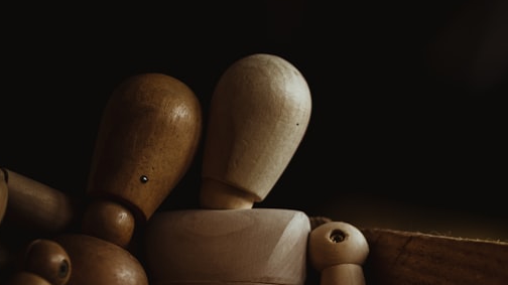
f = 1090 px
Question: Tell me how long the pale wooden head @ (x=253, y=130) is, end to end.
A. 0.025 meters B. 0.045 meters C. 0.083 meters
Answer: B.

Question: would the pale wooden head @ (x=253, y=130) be more than 0.04 meters across
A. Yes B. No
Answer: B.

Question: Please tell me the depth of the pale wooden head @ (x=253, y=130) as seen from the camera.
A. 0.199 meters B. 0.473 meters C. 0.307 meters
Answer: C.

